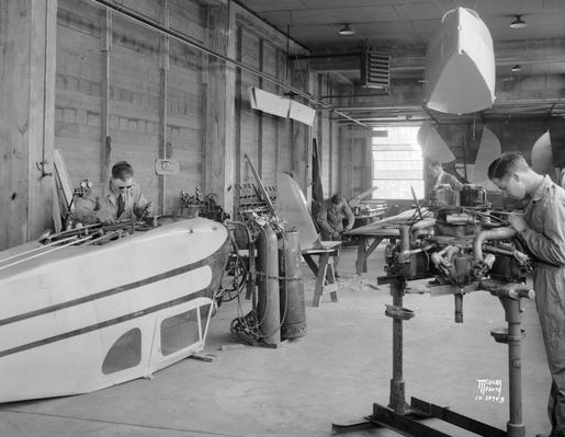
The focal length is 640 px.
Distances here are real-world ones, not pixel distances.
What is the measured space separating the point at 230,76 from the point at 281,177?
176cm

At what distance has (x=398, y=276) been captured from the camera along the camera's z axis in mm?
3294

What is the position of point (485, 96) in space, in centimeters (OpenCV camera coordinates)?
(181, -109, 563)

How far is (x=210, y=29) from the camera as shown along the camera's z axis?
335 inches

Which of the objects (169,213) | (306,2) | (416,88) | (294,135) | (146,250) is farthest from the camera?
(416,88)

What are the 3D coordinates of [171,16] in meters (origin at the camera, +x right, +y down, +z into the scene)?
(-1.34, -2.44, 7.67)

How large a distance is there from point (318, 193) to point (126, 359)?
8.81m

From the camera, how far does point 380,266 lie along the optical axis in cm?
987

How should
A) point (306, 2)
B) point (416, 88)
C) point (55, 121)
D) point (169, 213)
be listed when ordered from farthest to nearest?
point (416, 88), point (306, 2), point (169, 213), point (55, 121)

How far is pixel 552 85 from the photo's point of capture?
47.6 ft

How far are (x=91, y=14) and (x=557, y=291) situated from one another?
498 centimetres

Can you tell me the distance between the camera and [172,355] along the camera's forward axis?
14.9 feet

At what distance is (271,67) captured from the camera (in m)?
10.8

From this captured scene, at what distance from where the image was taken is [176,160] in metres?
7.75

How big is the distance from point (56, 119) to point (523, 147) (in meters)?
13.3

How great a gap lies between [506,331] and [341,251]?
30.1ft

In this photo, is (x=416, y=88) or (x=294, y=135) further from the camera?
(x=416, y=88)

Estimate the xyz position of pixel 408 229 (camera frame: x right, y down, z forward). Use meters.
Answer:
(0.65, 0.06, 3.27)

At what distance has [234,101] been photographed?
350 inches

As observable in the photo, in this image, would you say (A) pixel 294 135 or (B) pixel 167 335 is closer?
(B) pixel 167 335

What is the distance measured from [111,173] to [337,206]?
475 centimetres

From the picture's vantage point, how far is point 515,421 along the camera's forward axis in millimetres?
2872

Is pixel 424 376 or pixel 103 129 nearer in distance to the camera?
pixel 424 376
